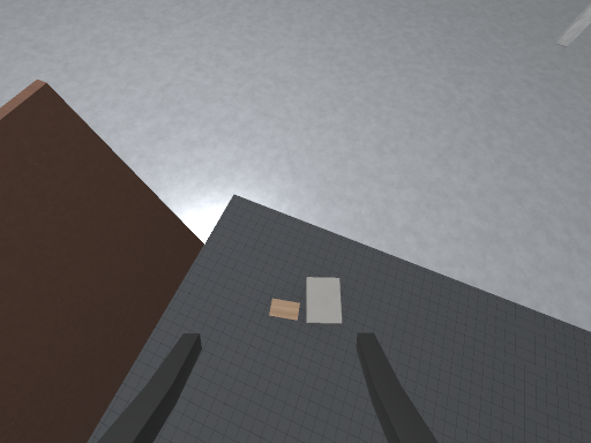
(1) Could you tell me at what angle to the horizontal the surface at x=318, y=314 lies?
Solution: 0°
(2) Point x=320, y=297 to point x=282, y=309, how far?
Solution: 6 centimeters
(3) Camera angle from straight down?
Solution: 24°
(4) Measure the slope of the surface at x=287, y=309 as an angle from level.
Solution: 0°
